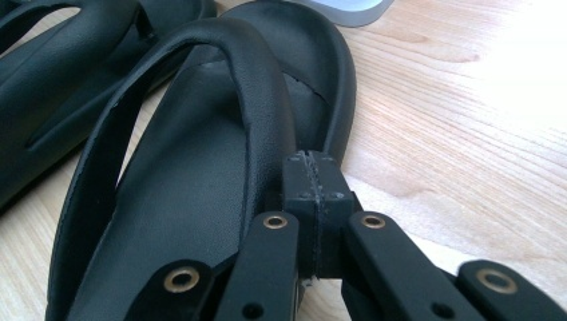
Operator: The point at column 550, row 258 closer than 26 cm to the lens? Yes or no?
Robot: Yes.
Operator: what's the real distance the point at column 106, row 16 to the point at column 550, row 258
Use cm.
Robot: My estimate is 25.6 cm.
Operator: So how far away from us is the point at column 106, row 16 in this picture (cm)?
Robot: Its depth is about 16.9 cm.
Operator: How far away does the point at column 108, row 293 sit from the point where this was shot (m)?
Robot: Estimated at 0.135 m.
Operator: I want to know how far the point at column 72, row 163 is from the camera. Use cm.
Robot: Depth: 19.1 cm.
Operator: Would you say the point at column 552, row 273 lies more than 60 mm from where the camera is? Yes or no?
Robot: Yes.
